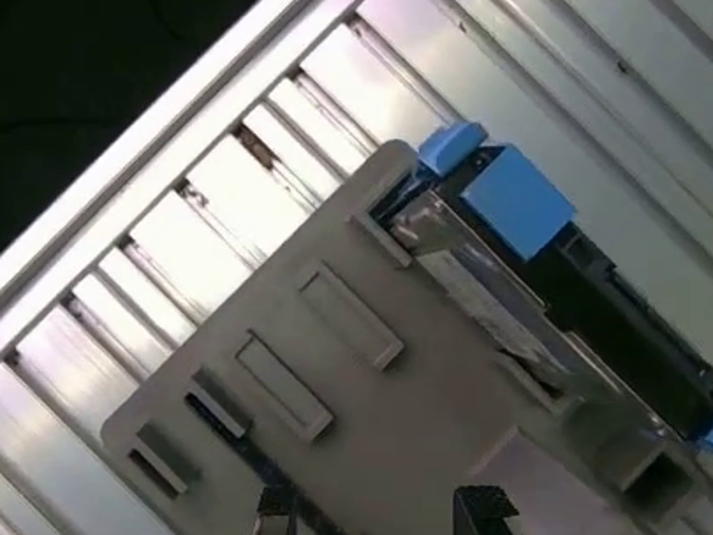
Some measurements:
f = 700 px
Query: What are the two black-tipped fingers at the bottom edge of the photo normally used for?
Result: Gripping and picking up objects
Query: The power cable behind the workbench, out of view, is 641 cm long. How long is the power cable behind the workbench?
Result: The power cable is 641 cm long.
Query: Tell me the distance from the camera to the point at [215, 240].
Result: About 346 mm
Query: Assess if the grey fixture seen at [305, 349] is at a larger distance from the camera than the point at [599, 287].
Result: Yes
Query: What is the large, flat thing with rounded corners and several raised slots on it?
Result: It is a grey fixture plate with raised holders.
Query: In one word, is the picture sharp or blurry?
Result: Blurry
